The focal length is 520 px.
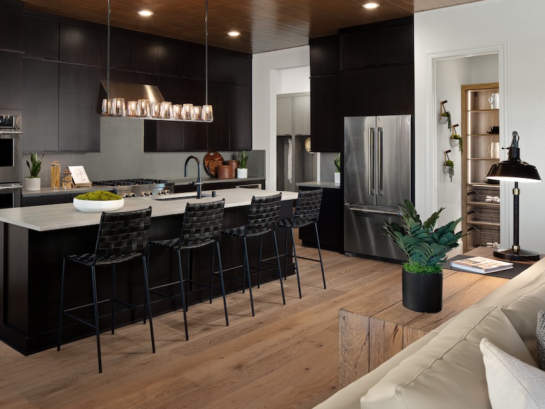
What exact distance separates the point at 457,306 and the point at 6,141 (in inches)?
179

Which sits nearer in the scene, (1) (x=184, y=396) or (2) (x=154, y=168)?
(1) (x=184, y=396)

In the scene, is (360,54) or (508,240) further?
(360,54)

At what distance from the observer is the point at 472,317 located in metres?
1.55

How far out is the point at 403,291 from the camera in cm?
224

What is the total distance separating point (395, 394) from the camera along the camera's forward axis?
1.10 metres

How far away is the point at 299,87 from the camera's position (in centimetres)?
991

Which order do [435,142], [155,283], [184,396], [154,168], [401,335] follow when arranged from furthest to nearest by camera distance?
[154,168]
[435,142]
[155,283]
[184,396]
[401,335]

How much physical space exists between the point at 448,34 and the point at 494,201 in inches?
97.2

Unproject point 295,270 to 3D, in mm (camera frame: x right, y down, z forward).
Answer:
(238, 694, 5574)

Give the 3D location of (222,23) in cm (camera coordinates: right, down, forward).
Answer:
(-60, -216, 620)

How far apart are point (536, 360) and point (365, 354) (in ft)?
2.47

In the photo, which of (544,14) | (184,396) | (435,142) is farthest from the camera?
(435,142)

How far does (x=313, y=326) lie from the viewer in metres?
4.06

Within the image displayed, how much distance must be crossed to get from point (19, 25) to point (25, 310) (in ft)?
10.4

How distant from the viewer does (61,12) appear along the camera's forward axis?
18.2 feet

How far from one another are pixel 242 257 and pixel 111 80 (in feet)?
9.39

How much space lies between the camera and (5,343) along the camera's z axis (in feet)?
11.8

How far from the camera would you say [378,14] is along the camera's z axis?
5.84 metres

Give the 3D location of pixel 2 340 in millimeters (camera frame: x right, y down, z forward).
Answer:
(-1913, 966, 3635)

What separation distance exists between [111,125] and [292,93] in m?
4.25

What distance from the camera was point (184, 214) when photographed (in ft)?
13.0

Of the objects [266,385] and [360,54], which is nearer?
[266,385]
